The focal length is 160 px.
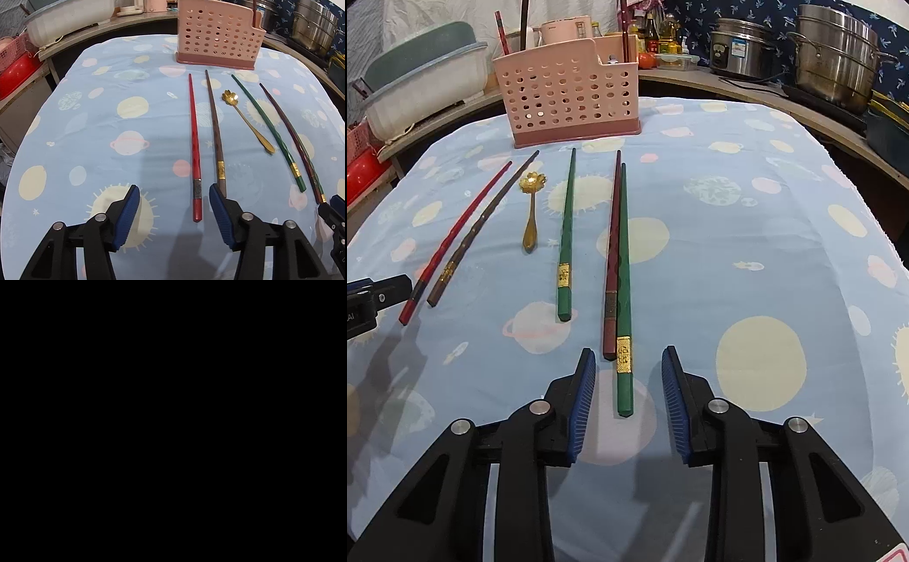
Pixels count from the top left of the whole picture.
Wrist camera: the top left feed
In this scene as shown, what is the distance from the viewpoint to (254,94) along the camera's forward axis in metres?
0.240

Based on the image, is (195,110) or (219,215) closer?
(219,215)

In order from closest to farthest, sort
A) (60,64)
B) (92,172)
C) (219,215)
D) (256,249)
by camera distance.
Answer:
(256,249)
(219,215)
(92,172)
(60,64)

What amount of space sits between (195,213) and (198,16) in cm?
30.5

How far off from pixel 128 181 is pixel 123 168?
1.6 cm

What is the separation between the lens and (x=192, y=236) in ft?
0.375

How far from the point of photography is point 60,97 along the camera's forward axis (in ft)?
0.782

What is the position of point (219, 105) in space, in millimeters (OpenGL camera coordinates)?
(69, 51, -217)

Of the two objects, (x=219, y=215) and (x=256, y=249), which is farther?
(x=219, y=215)

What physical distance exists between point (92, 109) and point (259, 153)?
0.790 feet

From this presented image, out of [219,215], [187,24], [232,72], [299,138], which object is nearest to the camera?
[219,215]

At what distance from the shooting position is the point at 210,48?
0.268 meters

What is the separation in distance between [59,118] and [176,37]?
1.272ft

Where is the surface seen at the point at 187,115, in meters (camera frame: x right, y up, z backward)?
(0.020, 0.033, -0.203)

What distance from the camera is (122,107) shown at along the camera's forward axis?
0.214 meters

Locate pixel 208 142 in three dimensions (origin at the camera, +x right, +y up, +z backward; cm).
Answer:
(4.2, -0.2, -17.7)

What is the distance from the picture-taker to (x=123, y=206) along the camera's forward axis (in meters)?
0.087

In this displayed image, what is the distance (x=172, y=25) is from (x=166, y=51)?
0.511m

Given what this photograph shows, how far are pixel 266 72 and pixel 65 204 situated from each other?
0.445 metres

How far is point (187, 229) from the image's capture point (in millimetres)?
119

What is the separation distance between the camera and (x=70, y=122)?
0.199 meters

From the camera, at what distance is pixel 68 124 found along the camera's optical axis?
19.6 cm

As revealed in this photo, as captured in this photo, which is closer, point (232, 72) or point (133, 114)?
point (133, 114)
